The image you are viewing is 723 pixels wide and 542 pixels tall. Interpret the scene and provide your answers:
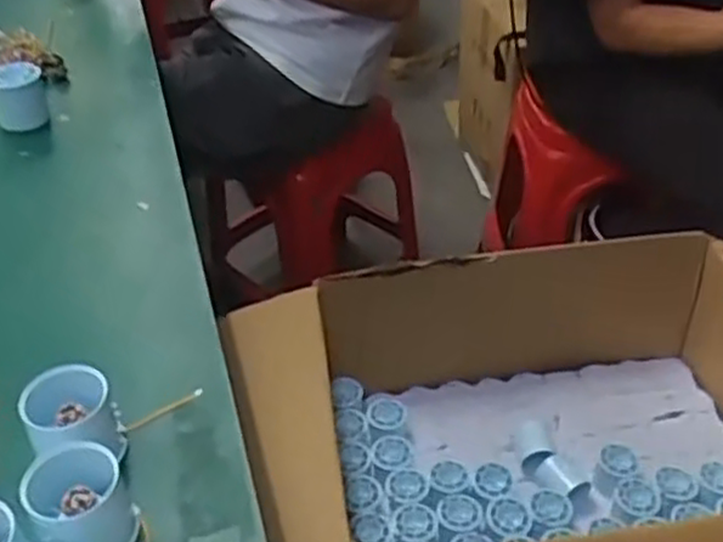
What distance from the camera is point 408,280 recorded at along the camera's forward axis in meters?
1.168

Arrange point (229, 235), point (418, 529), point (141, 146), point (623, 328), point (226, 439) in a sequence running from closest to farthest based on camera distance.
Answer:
1. point (226, 439)
2. point (141, 146)
3. point (418, 529)
4. point (623, 328)
5. point (229, 235)

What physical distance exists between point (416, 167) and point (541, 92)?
664 mm

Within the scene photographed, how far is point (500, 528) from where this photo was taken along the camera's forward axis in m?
1.032

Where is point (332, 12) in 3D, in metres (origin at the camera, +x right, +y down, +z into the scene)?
(-0.045, -0.398, 1.261)

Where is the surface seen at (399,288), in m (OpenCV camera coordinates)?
(0.054, 0.025, 1.180)

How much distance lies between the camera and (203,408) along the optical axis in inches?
21.71

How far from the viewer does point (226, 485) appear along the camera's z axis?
0.501 metres

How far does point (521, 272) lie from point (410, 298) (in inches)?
6.66

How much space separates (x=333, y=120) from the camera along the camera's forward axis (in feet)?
4.558

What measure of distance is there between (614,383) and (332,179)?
1.942 feet

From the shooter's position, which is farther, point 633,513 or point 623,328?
point 623,328

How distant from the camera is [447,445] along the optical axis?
1.172 m

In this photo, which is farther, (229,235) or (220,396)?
(229,235)

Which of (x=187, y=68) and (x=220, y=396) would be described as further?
(x=187, y=68)

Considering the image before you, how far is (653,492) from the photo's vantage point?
106.6 centimetres

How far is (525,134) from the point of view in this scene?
1.583 metres

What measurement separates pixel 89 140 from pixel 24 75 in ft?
0.301

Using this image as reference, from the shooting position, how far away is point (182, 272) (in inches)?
27.13

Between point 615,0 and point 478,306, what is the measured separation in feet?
1.704

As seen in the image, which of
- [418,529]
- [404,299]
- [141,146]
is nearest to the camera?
[141,146]

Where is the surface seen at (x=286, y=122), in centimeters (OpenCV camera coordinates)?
(-12.3, -24.4, 134.0)

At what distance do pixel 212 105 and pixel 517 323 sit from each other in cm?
60.6
